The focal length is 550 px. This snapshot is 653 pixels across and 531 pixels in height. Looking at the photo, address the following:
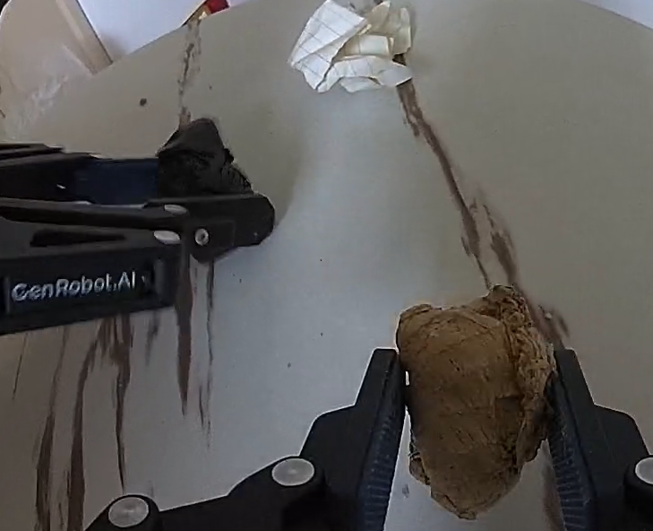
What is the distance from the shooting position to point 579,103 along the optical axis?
18.9 cm

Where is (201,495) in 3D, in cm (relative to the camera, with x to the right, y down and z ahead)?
(-4.1, 6.8, 15.5)

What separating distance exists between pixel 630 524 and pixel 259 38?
0.29 m

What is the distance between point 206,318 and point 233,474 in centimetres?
5.7

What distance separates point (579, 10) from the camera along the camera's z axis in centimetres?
22.3

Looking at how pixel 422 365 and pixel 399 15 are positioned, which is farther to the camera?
pixel 399 15

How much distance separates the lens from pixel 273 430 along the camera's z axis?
158mm

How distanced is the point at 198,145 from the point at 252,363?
3.35 inches

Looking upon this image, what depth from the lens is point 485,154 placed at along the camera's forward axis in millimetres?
190

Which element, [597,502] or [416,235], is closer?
[597,502]

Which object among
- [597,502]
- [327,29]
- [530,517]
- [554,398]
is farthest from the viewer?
[327,29]

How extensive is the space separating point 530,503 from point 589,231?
0.09 m

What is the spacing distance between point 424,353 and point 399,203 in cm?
9.2

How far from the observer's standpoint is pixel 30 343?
0.22 metres

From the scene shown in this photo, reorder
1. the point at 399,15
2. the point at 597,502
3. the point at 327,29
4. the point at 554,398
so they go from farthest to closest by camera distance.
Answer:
the point at 399,15 > the point at 327,29 > the point at 554,398 > the point at 597,502

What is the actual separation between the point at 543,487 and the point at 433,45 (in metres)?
0.20

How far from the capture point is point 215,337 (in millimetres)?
185

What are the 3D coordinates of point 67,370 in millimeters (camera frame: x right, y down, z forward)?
(-107, 42, 204)

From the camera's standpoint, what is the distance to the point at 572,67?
20.2 centimetres

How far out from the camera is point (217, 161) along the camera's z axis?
0.20 m

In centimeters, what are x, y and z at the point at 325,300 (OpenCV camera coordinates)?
(0.0, 1.1, 17.8)

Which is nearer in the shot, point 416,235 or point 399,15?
point 416,235

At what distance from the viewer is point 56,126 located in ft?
1.09
